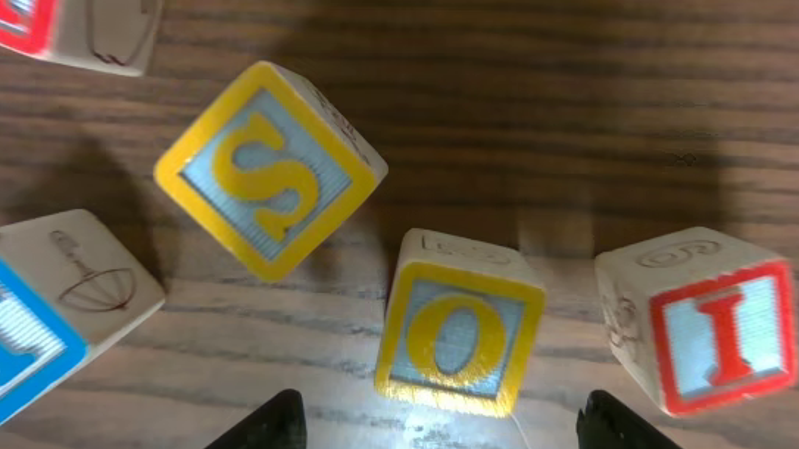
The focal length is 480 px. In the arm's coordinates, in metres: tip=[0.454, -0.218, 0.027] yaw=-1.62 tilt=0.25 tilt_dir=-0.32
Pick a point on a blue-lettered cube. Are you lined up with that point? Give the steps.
Blue-lettered cube: at (61, 292)
Where the gripper would land: (432, 411)
Error right in the image ≈ -0.073 m
Error up in the image ≈ 0.024 m
Image right, in the arm's axes = (cos(yaw), sin(yaw)) = (cos(-1.62), sin(-1.62)) = (-0.049, -0.999)
Image up, in the arm's axes = (-sin(yaw), cos(yaw)) = (0.999, -0.049)
Move = error right * image right + error up * image up = -0.073 * (-0.049, -0.999) + 0.024 * (0.999, -0.049) = (0.028, 0.072) m
Target = tip + move = (0.454, -0.218) + (0.028, 0.072) = (0.482, -0.146) m
Length of the move = sqrt(0.028^2 + 0.072^2) = 0.077 m
Lined up (within 0.02 m)? 0.077 >= 0.02, so no
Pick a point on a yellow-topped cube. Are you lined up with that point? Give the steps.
Yellow-topped cube: at (270, 170)
Where the gripper would land: (432, 411)
Error right in the image ≈ -0.029 m
Error up in the image ≈ 0.049 m
Image right, in the arm's axes = (cos(yaw), sin(yaw)) = (cos(-1.62), sin(-1.62)) = (-0.049, -0.999)
Image up, in the arm's axes = (-sin(yaw), cos(yaw)) = (0.999, -0.049)
Move = error right * image right + error up * image up = -0.029 * (-0.049, -0.999) + 0.049 * (0.999, -0.049) = (0.050, 0.027) m
Target = tip + move = (0.454, -0.218) + (0.050, 0.027) = (0.504, -0.191) m
Length of the move = sqrt(0.050^2 + 0.027^2) = 0.057 m
Lined up (within 0.02 m)? 0.057 >= 0.02, so no
